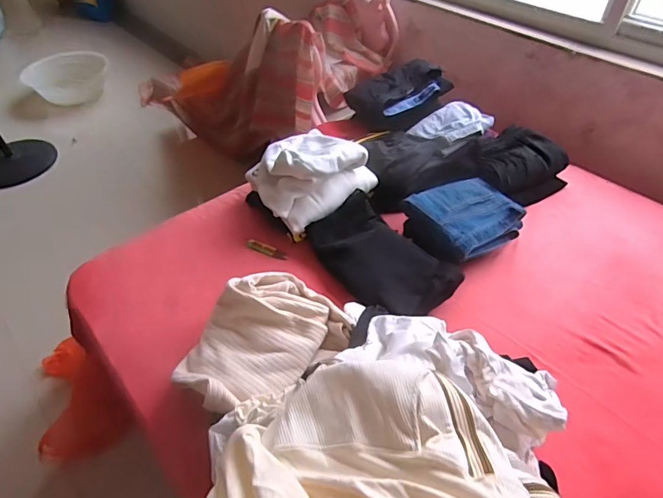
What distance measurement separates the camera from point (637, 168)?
1.364 metres

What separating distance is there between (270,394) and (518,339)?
526 millimetres

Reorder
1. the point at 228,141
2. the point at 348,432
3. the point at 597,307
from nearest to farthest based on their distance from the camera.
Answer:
the point at 348,432, the point at 597,307, the point at 228,141

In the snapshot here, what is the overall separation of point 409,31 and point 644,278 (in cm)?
119.7

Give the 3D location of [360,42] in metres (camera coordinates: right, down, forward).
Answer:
(0.122, -0.859, 1.836)

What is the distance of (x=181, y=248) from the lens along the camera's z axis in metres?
1.185

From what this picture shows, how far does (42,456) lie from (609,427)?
146.1cm

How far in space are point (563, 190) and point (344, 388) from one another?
3.294 ft

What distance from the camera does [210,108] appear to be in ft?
7.441

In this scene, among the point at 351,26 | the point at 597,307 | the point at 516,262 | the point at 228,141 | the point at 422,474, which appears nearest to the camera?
the point at 422,474

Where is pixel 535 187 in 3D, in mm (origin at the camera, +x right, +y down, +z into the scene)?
(561, -168, 1216)

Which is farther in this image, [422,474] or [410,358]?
[410,358]

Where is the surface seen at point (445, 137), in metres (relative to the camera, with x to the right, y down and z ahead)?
(0.321, -0.313, 1.240)

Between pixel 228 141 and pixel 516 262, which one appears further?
pixel 228 141

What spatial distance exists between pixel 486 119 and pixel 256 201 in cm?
71.2

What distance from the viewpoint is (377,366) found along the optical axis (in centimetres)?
57.2

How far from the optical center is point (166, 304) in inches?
41.76

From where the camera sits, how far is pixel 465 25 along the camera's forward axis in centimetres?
155.7

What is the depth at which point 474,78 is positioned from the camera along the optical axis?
165.1 cm

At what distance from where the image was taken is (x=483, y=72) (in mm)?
1613

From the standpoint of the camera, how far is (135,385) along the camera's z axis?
2.866ft
